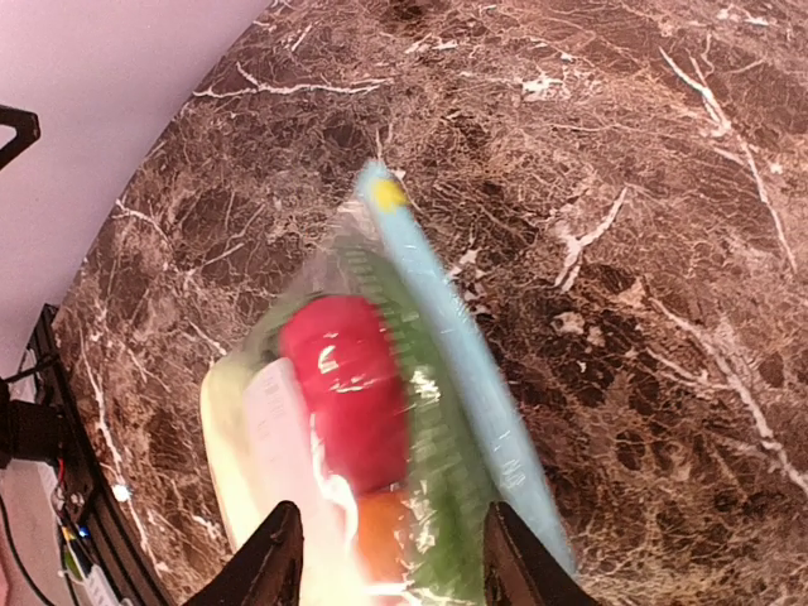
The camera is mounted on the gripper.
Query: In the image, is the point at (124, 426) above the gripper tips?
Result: Yes
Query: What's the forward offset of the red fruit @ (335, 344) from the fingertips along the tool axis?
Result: 2.7 in
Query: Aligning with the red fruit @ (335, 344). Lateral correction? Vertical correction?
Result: Left 0.8 in; up 0.4 in
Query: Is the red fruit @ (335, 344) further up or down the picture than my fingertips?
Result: Up
